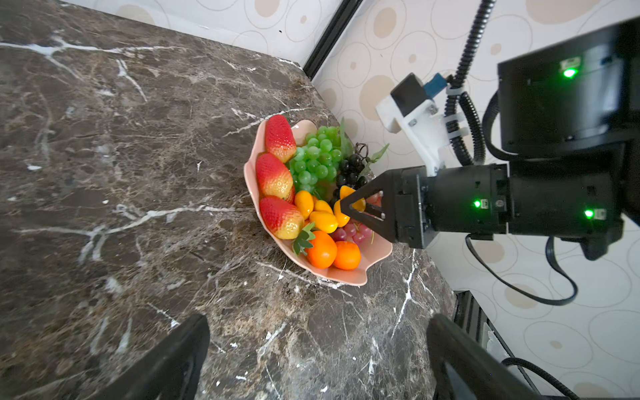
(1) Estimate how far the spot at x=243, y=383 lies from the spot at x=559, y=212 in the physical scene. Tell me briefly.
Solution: The distance separating the spot at x=559, y=212 and the spot at x=243, y=383 is roughly 28.7 cm.
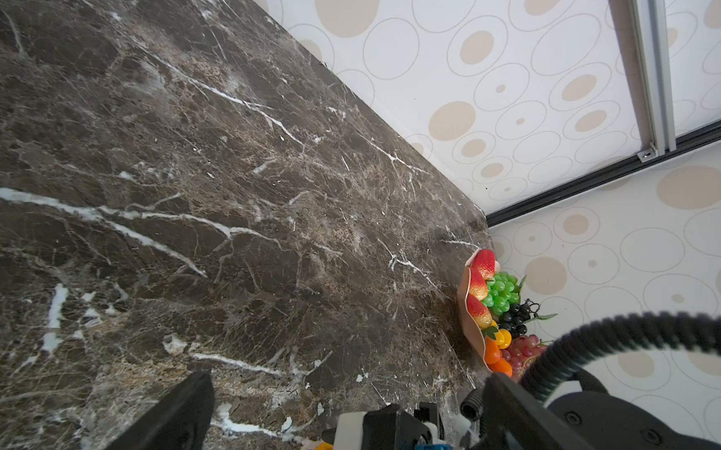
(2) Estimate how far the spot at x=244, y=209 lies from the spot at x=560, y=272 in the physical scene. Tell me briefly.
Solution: The distance separating the spot at x=560, y=272 and the spot at x=244, y=209 is roughly 86.9 cm.
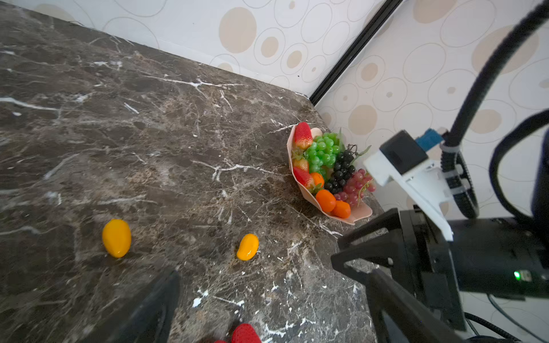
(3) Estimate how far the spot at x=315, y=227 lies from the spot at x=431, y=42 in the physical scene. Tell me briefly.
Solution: The distance separating the spot at x=431, y=42 and the spot at x=315, y=227 is roughly 62.6 cm.
